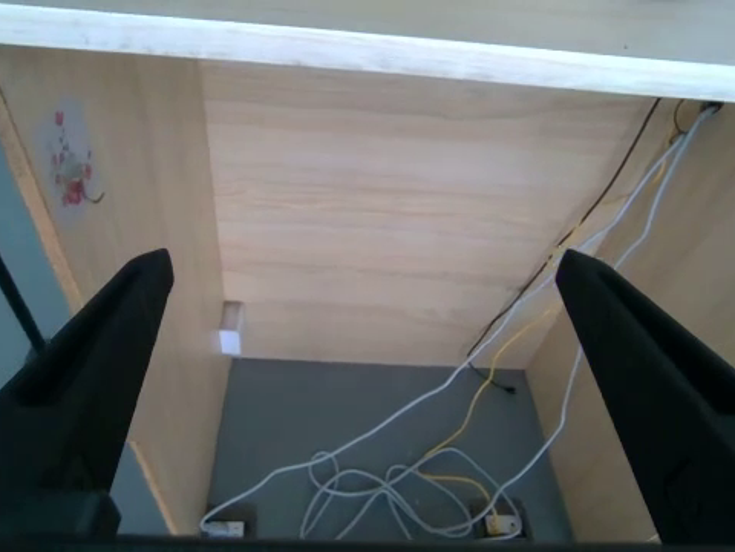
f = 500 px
- point (504, 365) vs point (495, 158) depth delta (meters): 0.409
- depth reading for point (264, 469) (meters): 1.019
- sensor-to-point (380, 111) distance (meters): 0.763
- distance from camera to point (271, 368) (meters): 1.150
- farther target (point (573, 405), point (382, 111)): point (573, 405)
- Distance (point (382, 111), point (573, 405)) (meters): 0.714
